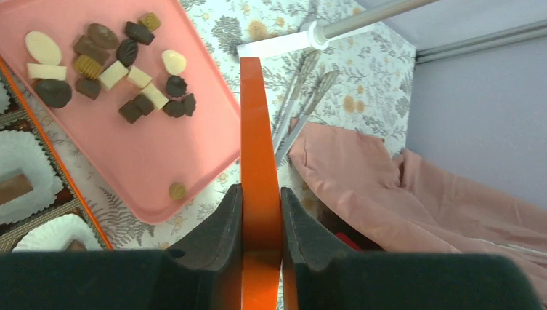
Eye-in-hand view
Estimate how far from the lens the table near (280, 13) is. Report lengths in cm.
56.2 cm
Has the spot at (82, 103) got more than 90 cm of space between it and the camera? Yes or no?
no
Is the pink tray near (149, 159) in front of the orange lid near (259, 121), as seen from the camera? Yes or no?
no
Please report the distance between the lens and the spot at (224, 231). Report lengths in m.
0.091 m
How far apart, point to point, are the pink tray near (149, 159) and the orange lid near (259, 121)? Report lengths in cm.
30.4 cm
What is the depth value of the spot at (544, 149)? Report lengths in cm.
65.8 cm
